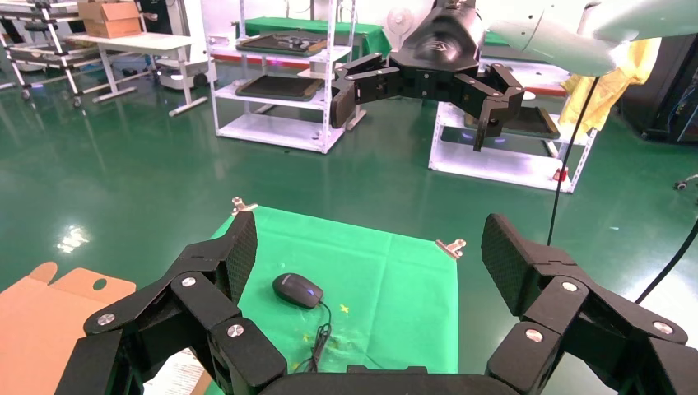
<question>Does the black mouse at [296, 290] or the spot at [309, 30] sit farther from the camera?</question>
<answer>The spot at [309, 30], by depth.</answer>
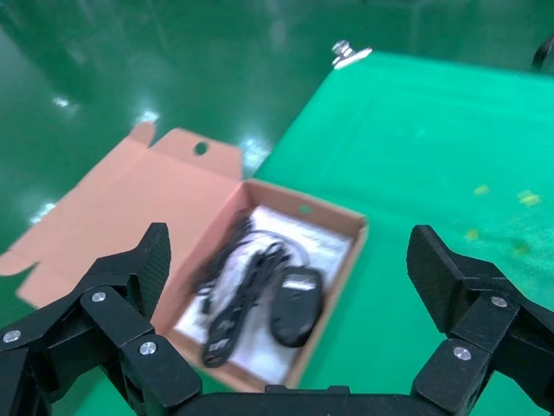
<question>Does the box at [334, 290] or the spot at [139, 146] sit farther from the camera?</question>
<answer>The spot at [139, 146], by depth.</answer>
